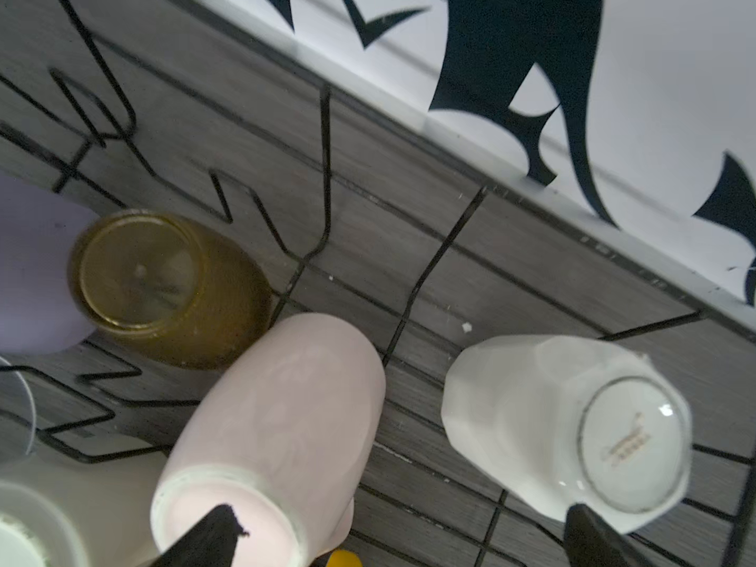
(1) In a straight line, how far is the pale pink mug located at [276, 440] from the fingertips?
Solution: 1.9 in
